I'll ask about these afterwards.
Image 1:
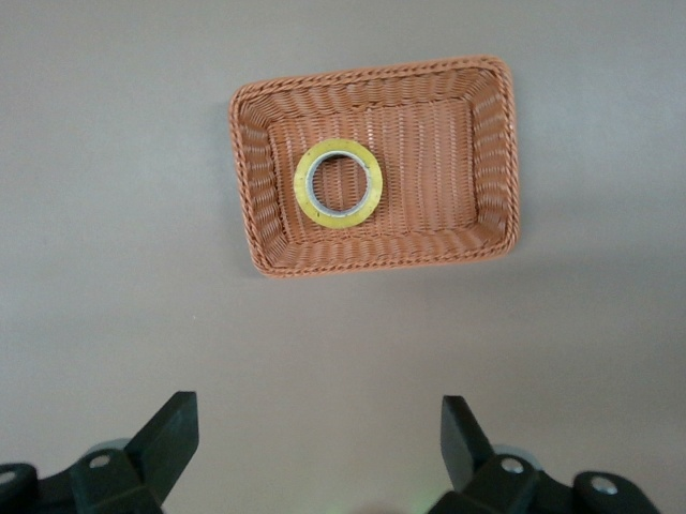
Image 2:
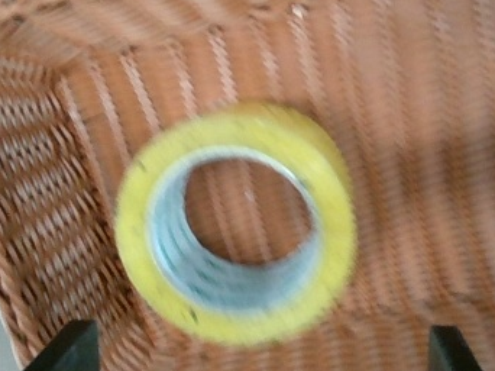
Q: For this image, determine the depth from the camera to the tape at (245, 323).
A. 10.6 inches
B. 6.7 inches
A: A
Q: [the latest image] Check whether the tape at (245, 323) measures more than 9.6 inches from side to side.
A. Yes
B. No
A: B
